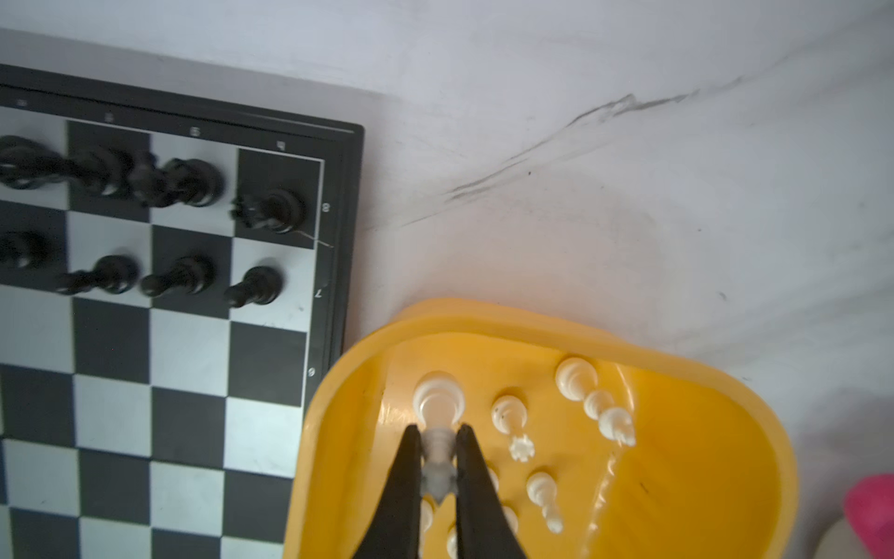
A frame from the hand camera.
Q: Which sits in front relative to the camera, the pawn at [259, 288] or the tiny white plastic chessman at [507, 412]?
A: pawn
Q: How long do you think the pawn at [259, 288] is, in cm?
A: 2.2
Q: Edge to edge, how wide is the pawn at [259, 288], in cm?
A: 1.4
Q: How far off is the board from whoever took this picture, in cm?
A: 14.7
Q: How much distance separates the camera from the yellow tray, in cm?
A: 12.9
